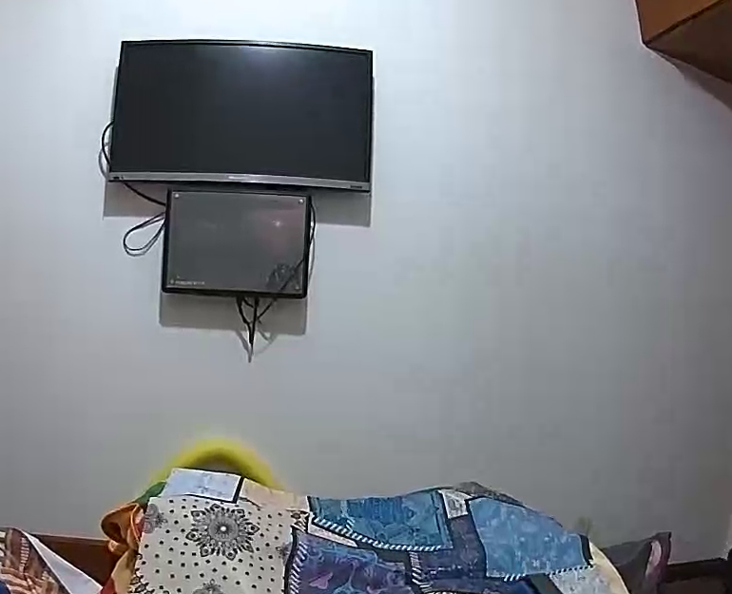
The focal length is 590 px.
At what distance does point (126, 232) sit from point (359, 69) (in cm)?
83.2

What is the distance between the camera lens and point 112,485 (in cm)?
155.5

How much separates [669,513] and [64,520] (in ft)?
7.206

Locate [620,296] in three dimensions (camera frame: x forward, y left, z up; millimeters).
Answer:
(1891, -880, 37)

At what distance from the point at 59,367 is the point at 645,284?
1.942 metres

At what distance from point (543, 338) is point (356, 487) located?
760 millimetres

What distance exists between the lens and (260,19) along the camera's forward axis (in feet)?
5.467

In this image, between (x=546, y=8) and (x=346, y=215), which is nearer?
(x=346, y=215)

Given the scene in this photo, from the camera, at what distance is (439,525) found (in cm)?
100.4

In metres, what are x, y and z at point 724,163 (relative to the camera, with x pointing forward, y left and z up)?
(2.021, -1.471, 0.606)

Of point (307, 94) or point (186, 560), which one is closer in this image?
point (186, 560)

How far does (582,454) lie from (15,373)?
6.076ft

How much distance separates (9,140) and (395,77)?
119.4 centimetres

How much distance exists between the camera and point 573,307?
185.1cm

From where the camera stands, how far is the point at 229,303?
5.363ft

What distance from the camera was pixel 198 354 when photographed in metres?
1.615

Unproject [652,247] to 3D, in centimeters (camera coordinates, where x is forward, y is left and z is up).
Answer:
(192.4, -103.1, 21.7)

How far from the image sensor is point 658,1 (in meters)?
1.807

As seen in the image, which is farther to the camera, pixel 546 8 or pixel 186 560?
pixel 546 8

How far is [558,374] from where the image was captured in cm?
183.9

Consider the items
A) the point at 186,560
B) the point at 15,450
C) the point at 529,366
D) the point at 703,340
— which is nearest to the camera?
the point at 186,560

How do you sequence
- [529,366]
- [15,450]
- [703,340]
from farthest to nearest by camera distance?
[703,340], [529,366], [15,450]

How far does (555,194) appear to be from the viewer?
1844 mm
